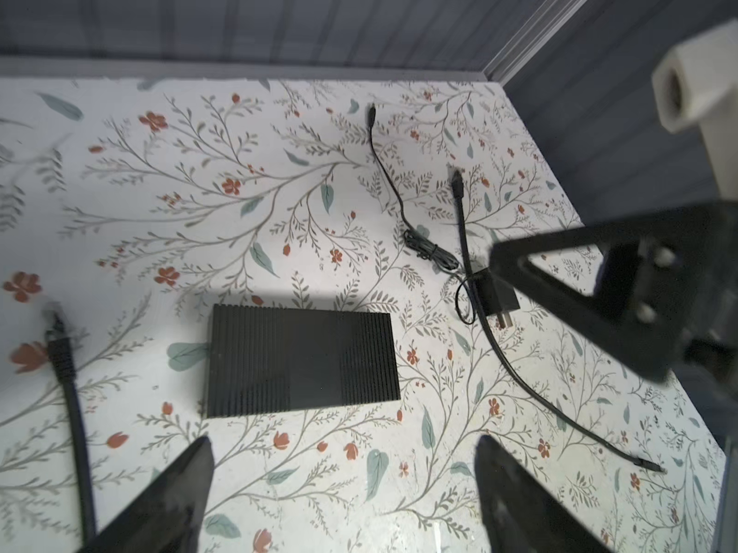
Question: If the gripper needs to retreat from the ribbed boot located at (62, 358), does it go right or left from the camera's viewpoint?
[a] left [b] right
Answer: b

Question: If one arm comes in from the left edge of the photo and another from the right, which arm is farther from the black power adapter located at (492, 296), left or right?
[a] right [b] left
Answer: b

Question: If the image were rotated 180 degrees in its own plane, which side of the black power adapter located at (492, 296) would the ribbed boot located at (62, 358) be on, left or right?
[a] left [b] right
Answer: b

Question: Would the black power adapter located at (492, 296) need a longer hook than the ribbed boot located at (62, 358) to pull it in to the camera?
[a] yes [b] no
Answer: a

